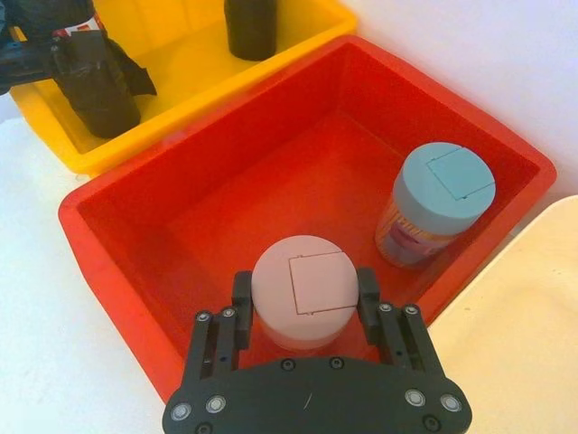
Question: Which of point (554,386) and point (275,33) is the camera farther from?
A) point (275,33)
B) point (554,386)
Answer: A)

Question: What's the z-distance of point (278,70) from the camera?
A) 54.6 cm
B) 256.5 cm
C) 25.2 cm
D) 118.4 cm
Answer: C)

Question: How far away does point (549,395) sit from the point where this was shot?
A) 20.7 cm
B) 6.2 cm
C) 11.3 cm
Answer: A)

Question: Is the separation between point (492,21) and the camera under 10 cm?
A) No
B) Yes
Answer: A)

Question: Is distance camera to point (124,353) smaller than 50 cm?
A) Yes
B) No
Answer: A)

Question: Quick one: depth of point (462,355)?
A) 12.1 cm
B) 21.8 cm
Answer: B)

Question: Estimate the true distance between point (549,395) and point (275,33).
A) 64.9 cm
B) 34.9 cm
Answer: B)

